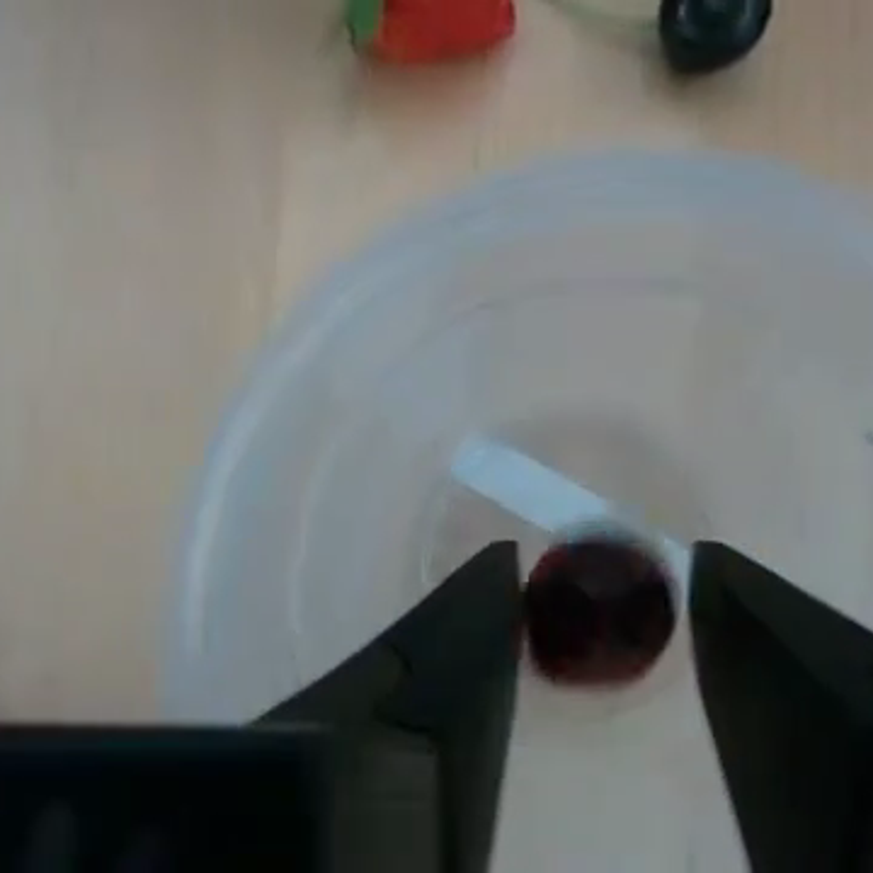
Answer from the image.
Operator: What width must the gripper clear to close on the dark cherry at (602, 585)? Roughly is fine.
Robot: Approx. 2 cm
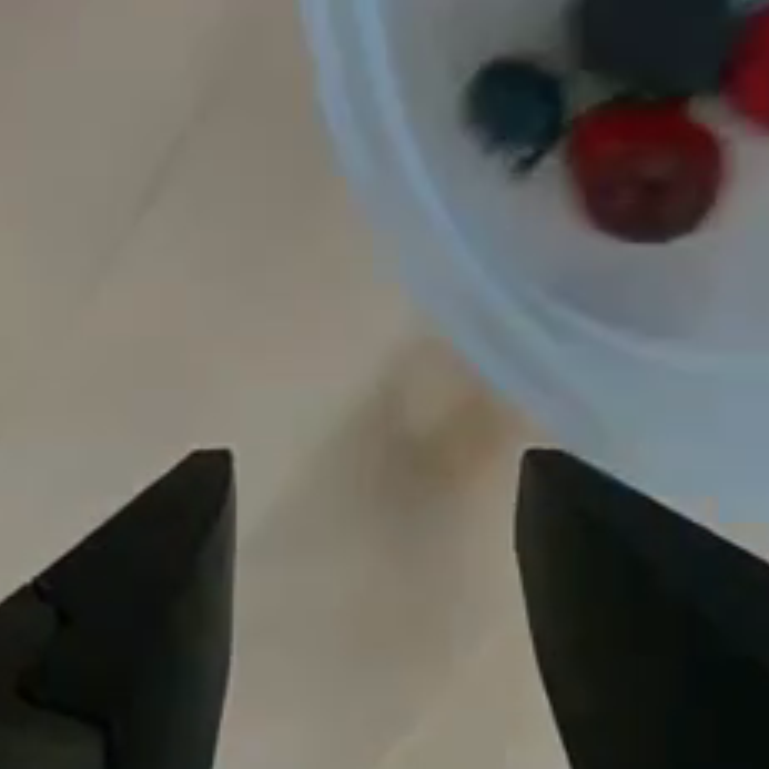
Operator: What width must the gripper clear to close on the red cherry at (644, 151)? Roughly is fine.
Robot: Approx. 2 cm
